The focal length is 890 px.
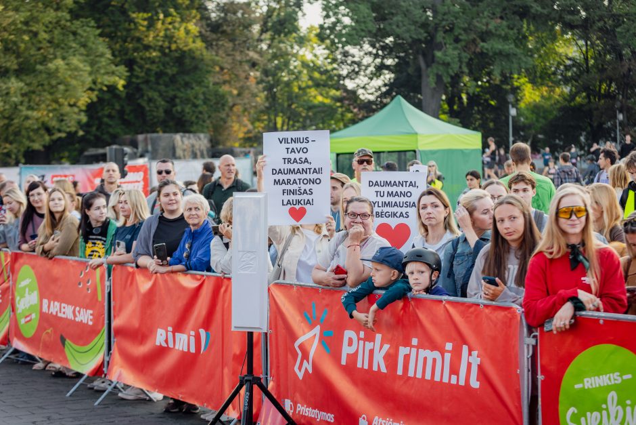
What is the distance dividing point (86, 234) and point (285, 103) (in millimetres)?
47934

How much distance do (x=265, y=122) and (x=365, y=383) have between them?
55514 millimetres

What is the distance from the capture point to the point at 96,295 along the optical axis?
9.23 m

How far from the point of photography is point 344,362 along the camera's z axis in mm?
6266

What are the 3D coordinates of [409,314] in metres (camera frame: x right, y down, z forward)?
(0.58, 0.65, 5.66)

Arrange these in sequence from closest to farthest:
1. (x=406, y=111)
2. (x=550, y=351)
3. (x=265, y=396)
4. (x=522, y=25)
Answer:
(x=550, y=351) → (x=265, y=396) → (x=406, y=111) → (x=522, y=25)

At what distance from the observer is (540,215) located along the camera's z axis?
6930 mm

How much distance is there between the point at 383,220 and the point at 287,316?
94.9 inches

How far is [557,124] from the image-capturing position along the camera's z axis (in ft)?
167

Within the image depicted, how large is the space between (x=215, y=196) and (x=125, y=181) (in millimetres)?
4177

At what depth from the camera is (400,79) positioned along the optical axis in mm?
48031

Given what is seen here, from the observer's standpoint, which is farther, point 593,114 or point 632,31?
point 593,114

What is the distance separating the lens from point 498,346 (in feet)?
16.6

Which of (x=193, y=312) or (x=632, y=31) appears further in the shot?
(x=632, y=31)

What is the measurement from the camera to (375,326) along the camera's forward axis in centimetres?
593

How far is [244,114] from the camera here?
49.1 metres

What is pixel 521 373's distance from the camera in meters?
4.94

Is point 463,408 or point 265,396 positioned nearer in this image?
point 463,408

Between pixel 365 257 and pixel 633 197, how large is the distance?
4419 mm

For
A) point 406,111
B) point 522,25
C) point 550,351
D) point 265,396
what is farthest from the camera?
point 522,25

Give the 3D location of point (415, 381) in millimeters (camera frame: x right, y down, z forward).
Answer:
(620, 1073, 5633)

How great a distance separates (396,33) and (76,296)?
33439mm

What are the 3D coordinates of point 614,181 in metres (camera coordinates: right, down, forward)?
(3.36, -0.35, 10.09)
